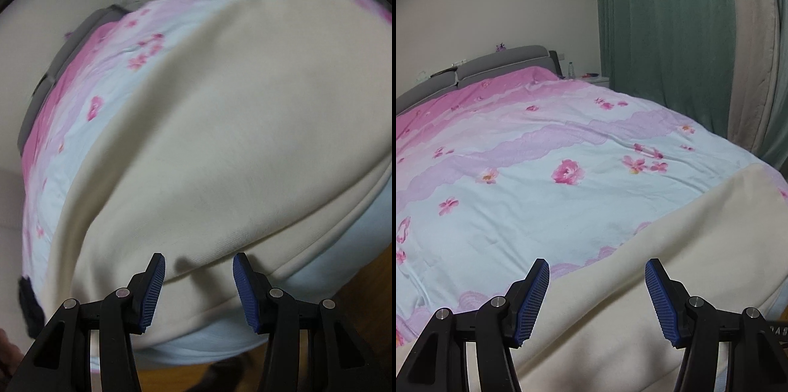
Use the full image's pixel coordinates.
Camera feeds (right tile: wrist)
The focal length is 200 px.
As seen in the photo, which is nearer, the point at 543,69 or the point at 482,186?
the point at 482,186

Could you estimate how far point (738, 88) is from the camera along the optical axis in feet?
2.821

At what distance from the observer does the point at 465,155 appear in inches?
18.41

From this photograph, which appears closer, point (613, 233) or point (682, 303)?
point (682, 303)

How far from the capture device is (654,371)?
0.148 metres

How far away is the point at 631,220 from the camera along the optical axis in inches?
12.03

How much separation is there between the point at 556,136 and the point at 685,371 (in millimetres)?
516

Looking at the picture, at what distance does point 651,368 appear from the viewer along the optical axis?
0.151 m

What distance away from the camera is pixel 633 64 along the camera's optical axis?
1529 mm

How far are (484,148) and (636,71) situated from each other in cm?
160.5

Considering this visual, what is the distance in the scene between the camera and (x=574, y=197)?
346 mm

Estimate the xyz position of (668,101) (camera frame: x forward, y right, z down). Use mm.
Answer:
(1462, 619, -796)

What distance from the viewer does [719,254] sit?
251mm

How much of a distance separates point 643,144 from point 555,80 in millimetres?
1001

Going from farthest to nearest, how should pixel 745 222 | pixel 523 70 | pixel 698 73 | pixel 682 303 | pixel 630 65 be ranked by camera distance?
1. pixel 630 65
2. pixel 523 70
3. pixel 698 73
4. pixel 745 222
5. pixel 682 303

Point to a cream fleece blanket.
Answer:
(668, 266)

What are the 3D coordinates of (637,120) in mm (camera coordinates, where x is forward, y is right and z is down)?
(571, 137, -229)

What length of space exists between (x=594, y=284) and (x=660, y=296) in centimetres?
15.1
